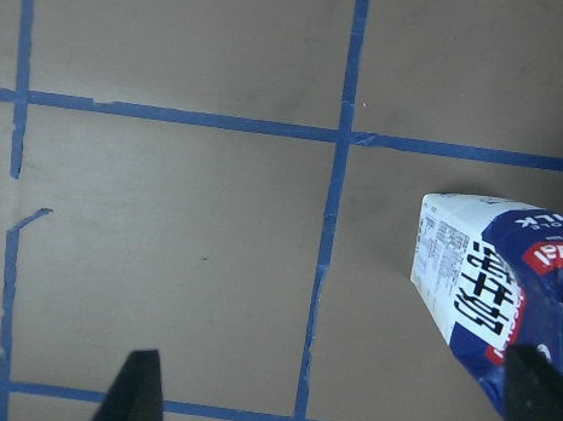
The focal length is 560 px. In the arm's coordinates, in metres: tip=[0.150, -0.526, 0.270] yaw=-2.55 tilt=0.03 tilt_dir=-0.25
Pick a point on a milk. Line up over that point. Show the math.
Milk: pixel (526, 290)
Spot straight below the gripper: (310, 199)
Offset right in the picture: about 0.102 m
Offset up in the picture: about -0.020 m
Picture right, in the arm's axes = (cos(yaw), sin(yaw)) = (cos(-2.55), sin(-2.55)) = (-0.830, -0.558)
Picture up, in the arm's axes = (-sin(yaw), cos(yaw)) = (0.558, -0.830)
Move = offset right * picture right + offset up * picture up = 0.102 * (-0.830, -0.558) + (-0.020) * (0.558, -0.830) = (-0.096, -0.040) m
Target = tip + move = (0.150, -0.526) + (-0.096, -0.040) = (0.054, -0.566) m
Distance to move = sqrt((-0.096)^2 + (-0.040)^2) = 0.104 m
Lined up to begin with (within 0.02 m)? 0.104 >= 0.02, so no
